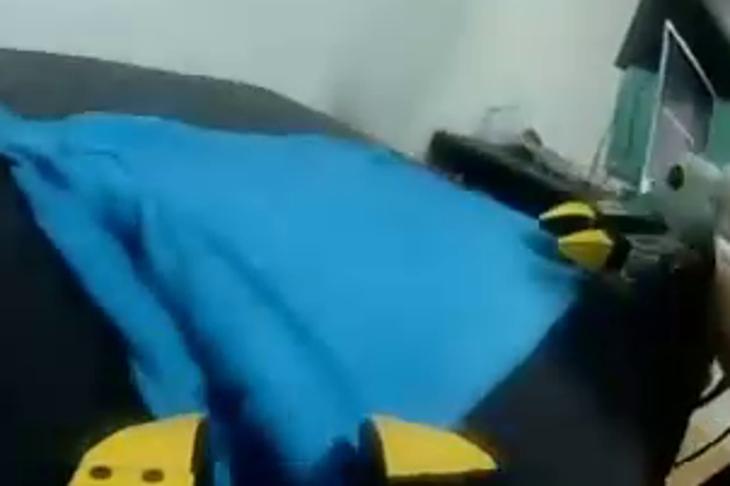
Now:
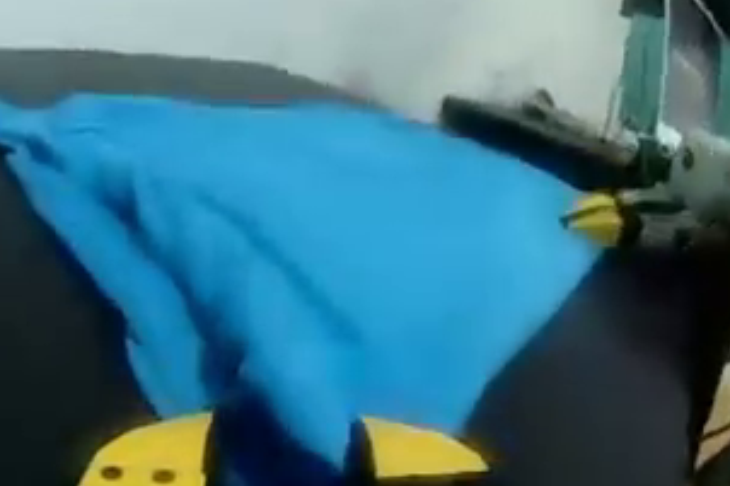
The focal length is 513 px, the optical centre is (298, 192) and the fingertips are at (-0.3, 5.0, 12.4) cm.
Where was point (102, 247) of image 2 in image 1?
[105, 270]
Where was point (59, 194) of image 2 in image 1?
[64, 213]
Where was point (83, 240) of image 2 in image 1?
[86, 261]
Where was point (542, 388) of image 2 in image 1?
[521, 415]
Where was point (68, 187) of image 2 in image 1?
[74, 207]
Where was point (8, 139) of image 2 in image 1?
[14, 152]
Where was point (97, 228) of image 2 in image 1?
[101, 250]
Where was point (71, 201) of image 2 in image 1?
[76, 222]
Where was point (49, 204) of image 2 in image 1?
[53, 222]
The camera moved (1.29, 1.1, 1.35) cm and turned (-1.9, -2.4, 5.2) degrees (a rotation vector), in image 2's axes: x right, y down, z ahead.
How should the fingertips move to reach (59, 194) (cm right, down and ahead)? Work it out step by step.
Same point in image 1: (64, 213)
Lens distortion: too large to triangulate
Depth ≈ 19.8 cm
Right of the camera ≈ -10.0 cm
Down from the camera ≈ 0.1 cm
From the fingertips = (right, down, depth) - fingertips = (-10.0, 0.1, 19.8) - (-0.3, 5.0, 12.4) = (-9.7, -4.9, 7.4) cm
Between the fingers? no
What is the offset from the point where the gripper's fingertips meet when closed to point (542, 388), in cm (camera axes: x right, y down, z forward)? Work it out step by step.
Same point in image 1: (521, 415)
Lens distortion: too large to triangulate
Depth ≈ 17.1 cm
Right of the camera ≈ 9.4 cm
Down from the camera ≈ 7.5 cm
From the fingertips = (right, down, depth) - fingertips = (9.4, 7.5, 17.1) - (-0.3, 5.0, 12.4) = (9.7, 2.5, 4.7) cm
Between the fingers? no
